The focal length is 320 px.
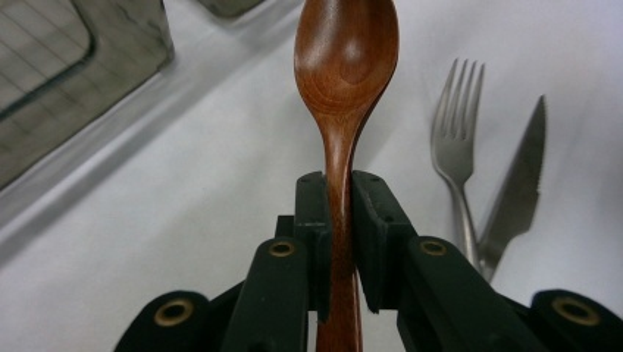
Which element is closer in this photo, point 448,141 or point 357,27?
point 357,27

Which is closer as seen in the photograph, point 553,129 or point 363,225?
point 363,225

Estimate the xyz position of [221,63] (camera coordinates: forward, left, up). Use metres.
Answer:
(0.162, 0.046, 0.057)

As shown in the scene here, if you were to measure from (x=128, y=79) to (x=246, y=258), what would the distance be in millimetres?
92

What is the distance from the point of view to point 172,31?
0.16 m

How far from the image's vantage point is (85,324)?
0.11 metres

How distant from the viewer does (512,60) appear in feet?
0.69

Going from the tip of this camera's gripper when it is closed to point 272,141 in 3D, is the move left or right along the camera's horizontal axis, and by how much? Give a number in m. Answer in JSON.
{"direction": "left", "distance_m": 0.028}

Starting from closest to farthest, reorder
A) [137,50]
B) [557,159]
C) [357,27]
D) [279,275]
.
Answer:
[279,275] → [357,27] → [137,50] → [557,159]

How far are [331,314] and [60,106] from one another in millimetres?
120

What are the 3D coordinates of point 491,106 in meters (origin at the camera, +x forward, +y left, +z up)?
(0.193, -0.110, 0.043)

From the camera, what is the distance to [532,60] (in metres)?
0.22

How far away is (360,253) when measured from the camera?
0.283 feet

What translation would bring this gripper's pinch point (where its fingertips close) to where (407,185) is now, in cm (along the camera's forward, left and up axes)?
(4.7, -3.9, 0.3)

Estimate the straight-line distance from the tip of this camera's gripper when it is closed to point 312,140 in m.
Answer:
0.05

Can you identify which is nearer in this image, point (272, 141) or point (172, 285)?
point (172, 285)

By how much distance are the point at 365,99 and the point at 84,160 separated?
11.7cm

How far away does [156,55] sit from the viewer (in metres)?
0.14

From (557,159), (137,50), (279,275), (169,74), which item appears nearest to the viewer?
(279,275)

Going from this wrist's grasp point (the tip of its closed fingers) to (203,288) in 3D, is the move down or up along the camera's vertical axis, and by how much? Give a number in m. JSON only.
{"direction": "down", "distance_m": 0.037}

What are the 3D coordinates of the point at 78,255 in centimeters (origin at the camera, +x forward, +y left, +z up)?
(11.9, 8.8, -3.0)

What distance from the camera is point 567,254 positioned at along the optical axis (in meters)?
0.17

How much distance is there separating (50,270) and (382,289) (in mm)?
120

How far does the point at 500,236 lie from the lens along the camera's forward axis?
158mm

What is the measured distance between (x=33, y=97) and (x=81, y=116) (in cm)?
2.3

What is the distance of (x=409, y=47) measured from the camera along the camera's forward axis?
0.20 m

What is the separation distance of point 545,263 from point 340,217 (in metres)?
0.14
